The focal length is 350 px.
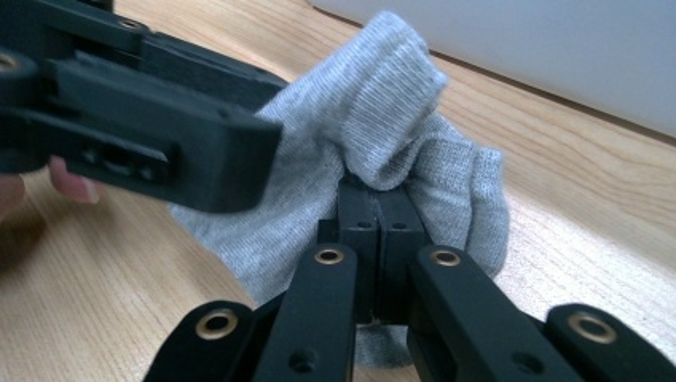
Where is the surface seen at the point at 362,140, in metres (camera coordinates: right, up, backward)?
(0.006, 0.011, -0.076)

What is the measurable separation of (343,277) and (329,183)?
3.0 centimetres

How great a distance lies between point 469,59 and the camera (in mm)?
142

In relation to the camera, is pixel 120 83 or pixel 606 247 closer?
pixel 120 83

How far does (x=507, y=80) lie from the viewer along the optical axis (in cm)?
14.0

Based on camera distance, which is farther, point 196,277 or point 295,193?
point 196,277

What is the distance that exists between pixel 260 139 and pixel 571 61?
0.354 feet

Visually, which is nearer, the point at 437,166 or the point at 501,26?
the point at 437,166

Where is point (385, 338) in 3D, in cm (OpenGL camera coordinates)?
(1.1, -3.5, -8.2)

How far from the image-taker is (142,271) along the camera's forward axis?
125 millimetres

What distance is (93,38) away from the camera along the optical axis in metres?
0.09

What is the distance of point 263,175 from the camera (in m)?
0.07

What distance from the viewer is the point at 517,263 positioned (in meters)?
0.10

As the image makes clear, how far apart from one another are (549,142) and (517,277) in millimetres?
53

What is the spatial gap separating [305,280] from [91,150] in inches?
1.82

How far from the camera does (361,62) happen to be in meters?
0.07

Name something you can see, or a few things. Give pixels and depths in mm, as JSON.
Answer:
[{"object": "sock", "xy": [383, 96], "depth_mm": 69}]

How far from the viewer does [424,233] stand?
7.8 centimetres
